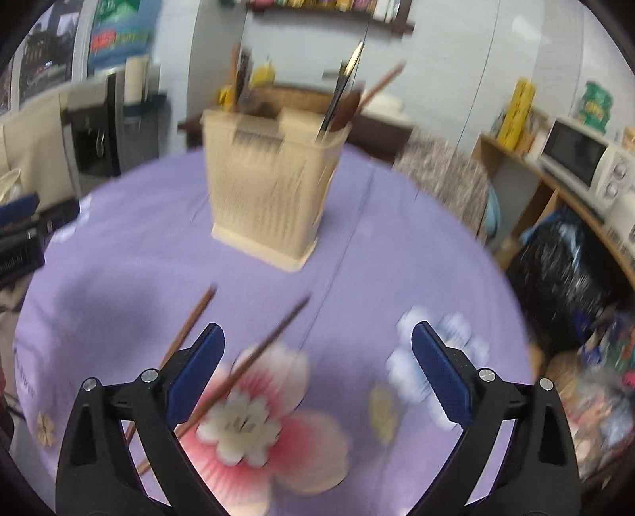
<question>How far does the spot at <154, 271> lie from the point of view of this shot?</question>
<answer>About 9.3in.</answer>
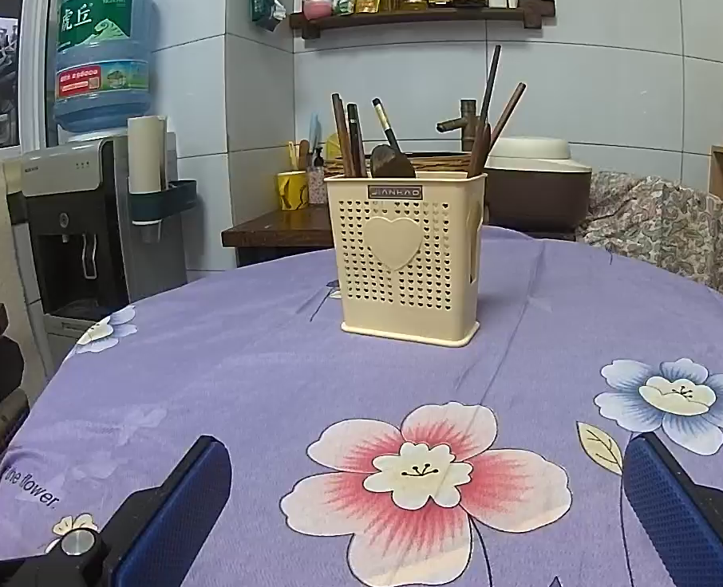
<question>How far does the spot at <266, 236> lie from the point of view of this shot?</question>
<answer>About 43.0in.</answer>
